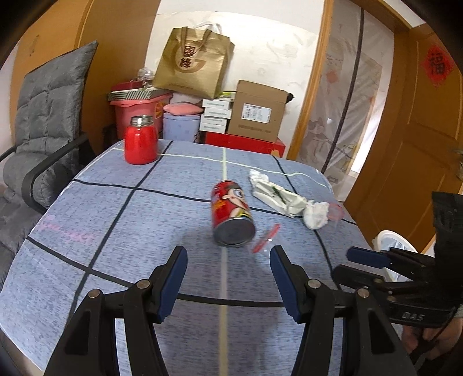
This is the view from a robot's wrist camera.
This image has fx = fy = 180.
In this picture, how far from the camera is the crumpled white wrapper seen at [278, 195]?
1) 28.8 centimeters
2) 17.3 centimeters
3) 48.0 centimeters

1)

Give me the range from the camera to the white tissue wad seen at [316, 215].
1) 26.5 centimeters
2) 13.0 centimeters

1)

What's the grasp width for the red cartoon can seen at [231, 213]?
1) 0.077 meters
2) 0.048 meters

2)

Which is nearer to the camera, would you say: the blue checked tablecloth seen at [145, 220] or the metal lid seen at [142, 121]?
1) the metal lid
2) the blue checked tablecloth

2)

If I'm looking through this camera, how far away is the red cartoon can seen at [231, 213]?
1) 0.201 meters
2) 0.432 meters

1)

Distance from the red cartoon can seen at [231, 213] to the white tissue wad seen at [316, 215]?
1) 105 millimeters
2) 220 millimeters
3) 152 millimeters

3)

